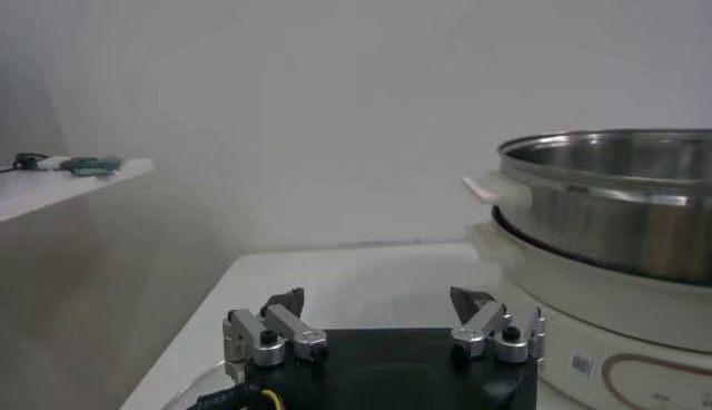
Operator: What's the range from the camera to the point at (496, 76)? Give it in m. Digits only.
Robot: 0.624
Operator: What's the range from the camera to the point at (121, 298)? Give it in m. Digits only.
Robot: 0.769
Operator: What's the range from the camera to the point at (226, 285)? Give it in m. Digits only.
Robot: 0.602
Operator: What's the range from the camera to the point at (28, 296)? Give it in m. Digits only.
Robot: 0.766
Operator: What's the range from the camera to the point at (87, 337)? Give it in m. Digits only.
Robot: 0.799
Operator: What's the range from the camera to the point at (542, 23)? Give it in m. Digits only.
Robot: 0.596
